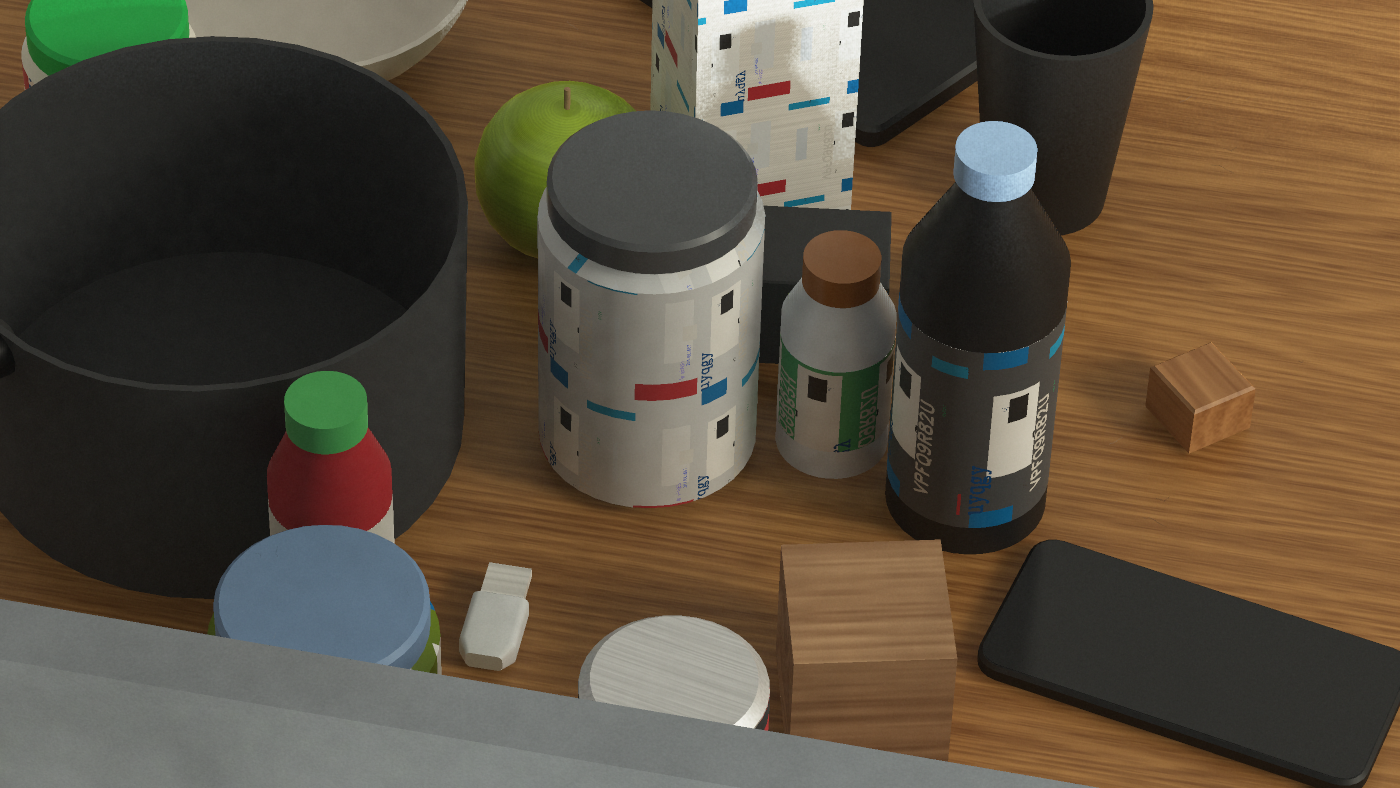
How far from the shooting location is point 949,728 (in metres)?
1.717

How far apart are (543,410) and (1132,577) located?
238 mm

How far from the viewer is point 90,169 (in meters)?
1.863

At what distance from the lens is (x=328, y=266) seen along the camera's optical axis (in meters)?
1.911

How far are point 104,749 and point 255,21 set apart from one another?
857mm

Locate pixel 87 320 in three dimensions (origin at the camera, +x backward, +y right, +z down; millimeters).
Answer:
(-1885, -248, -30)

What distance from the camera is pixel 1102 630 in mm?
1771

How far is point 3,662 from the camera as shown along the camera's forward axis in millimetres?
1187

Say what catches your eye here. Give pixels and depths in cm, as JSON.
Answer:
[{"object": "block", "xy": [1200, 397], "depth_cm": 183.9}, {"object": "jar", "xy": [649, 309], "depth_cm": 173.9}]

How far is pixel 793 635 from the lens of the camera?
1.696 meters

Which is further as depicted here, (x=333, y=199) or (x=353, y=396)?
(x=333, y=199)

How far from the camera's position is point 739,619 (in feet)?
5.847

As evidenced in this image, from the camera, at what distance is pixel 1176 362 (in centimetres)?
185.3

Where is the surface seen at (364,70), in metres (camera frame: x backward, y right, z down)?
(-1.830, -0.132, -0.127)

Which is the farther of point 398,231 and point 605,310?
point 398,231

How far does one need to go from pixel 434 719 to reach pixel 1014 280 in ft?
1.918

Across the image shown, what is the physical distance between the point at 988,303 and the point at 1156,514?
154mm

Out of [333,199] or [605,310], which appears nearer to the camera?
[605,310]
